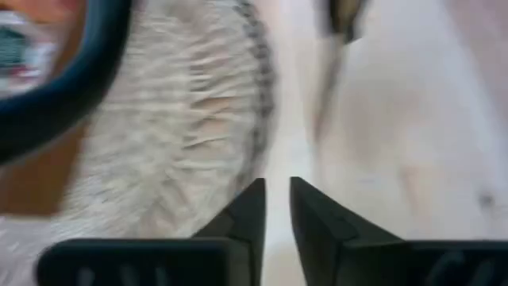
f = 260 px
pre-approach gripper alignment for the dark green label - 21.0 centimeters left and 6.6 centimeters up
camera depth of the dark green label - 21.0 centimeters
